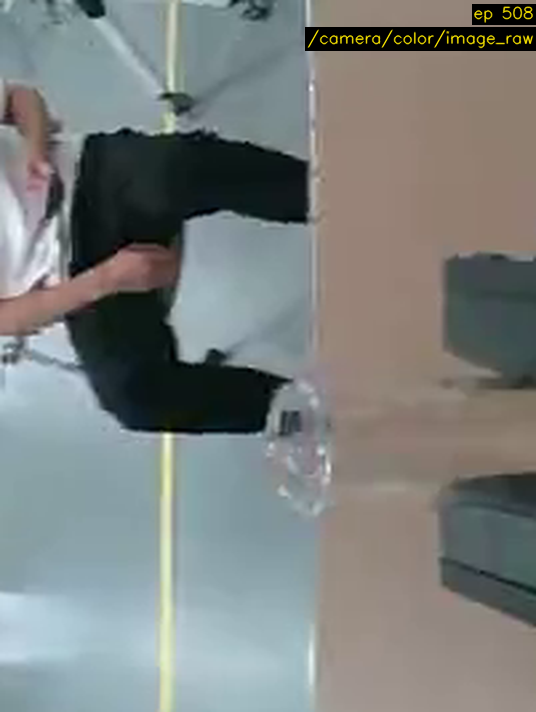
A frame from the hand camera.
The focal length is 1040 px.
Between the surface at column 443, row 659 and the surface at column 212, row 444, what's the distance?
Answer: Roughly 6.7 feet in a straight line.
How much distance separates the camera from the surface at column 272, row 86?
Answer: About 8.3 feet.
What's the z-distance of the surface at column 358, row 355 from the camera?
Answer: It's roughly 2.4 feet from the lens.
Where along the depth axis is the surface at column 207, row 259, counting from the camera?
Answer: Approximately 9.0 feet.
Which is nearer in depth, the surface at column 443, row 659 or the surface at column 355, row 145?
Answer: The surface at column 443, row 659.
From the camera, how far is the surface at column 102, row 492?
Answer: It's 10.7 feet away.
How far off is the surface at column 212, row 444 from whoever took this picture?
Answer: Its depth is about 8.7 feet.
